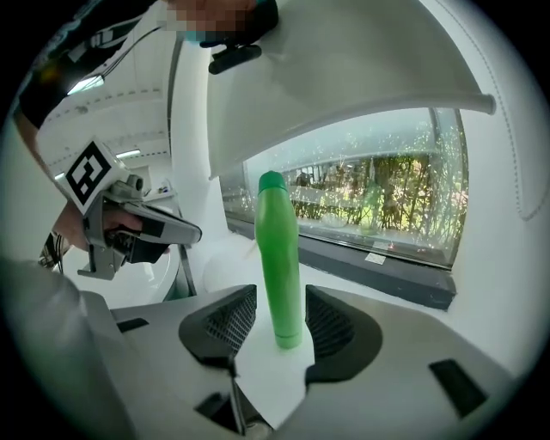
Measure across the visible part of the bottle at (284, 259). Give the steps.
Actual size ≈ 3.1 cm
Endpoints: (261, 261), (298, 258)
Size in pixels = √((298 - 261)² + (261 - 258)²) = 37 px
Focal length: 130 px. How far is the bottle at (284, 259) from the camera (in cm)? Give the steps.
Distance = focal length × actual size / size in pixels = 130 × 3.1 / 37 = 10.9 cm
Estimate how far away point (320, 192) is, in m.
0.39
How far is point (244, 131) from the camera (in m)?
0.28
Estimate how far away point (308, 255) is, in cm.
32.6
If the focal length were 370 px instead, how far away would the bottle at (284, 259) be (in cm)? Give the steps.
Distance = focal length × actual size / size in pixels = 370 × 3.1 / 37 = 31.0 cm
